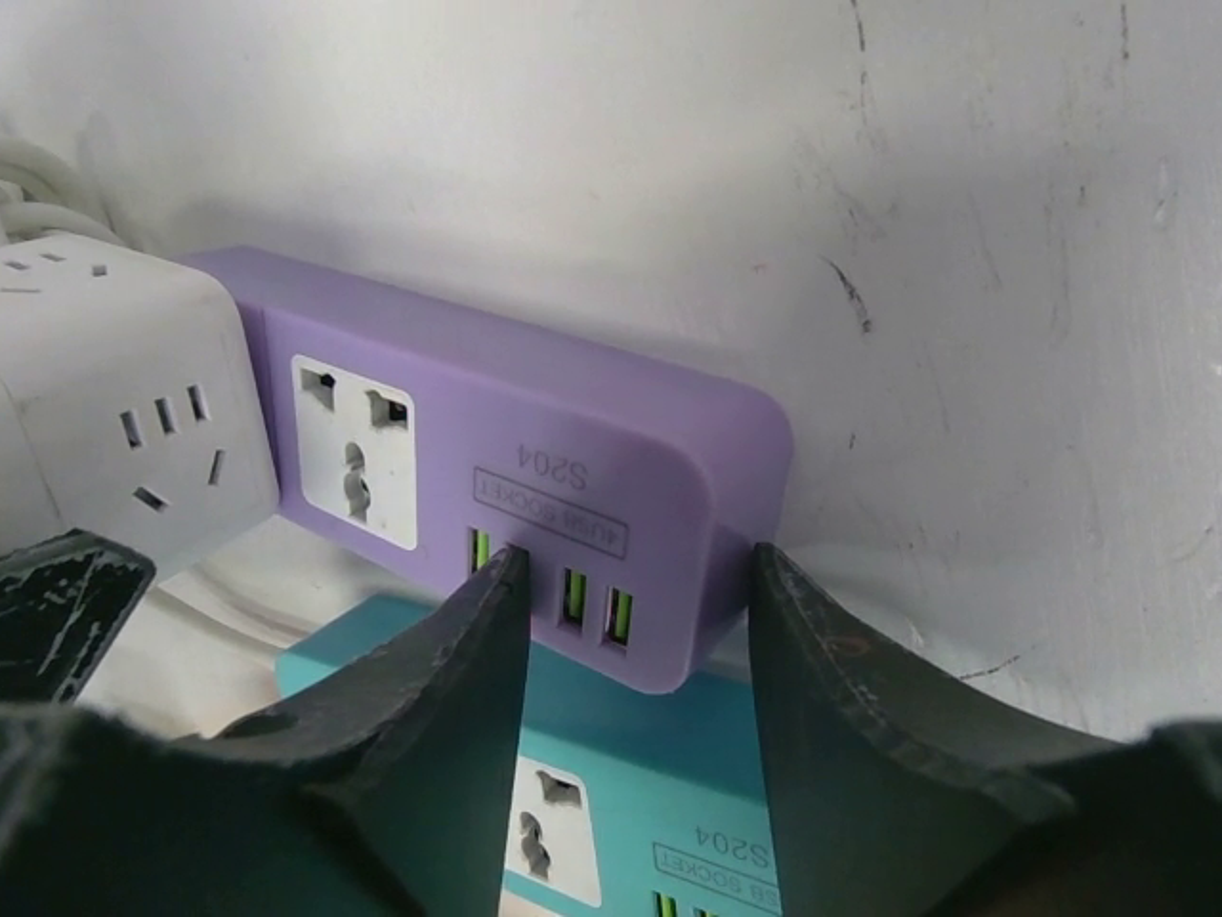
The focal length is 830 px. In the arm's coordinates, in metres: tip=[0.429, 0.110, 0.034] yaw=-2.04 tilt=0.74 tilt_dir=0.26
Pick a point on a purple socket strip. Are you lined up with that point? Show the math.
Purple socket strip: at (506, 449)
Where the gripper would land if lowered vertically: (633, 556)
Offset right in the image ≈ -0.016 m
Offset up in the image ≈ 0.022 m
Image right, in the arm's axes = (cos(yaw), sin(yaw)) = (cos(-2.04), sin(-2.04)) = (-0.452, -0.892)
Image up, in the arm's axes = (-sin(yaw), cos(yaw)) = (0.892, -0.452)
Move = offset right × image right + offset up × image up = -0.016 × (-0.452, -0.892) + 0.022 × (0.892, -0.452) = (0.027, 0.004) m
New position = tip + move = (0.429, 0.110) + (0.027, 0.004) = (0.456, 0.114) m
Distance to move = √(0.027² + 0.004²) = 0.027 m
Lined up (within 0.02 m)? 0.027 ≥ 0.02, so no
